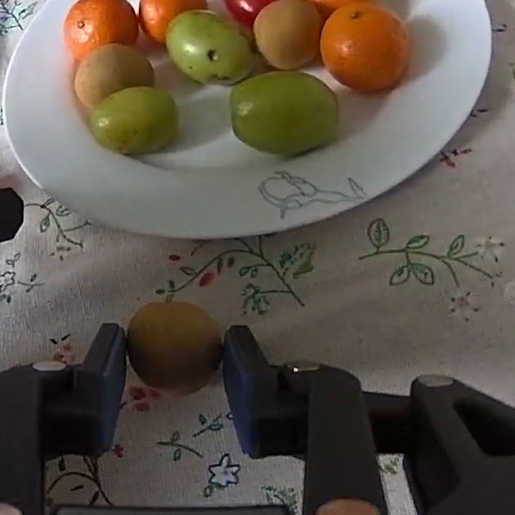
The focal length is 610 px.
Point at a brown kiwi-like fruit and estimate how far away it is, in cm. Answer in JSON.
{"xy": [174, 342], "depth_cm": 13.6}
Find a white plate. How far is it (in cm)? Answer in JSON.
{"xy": [206, 187], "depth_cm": 20.4}
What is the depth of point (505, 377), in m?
0.147
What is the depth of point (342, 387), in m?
0.089
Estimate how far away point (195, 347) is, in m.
0.136
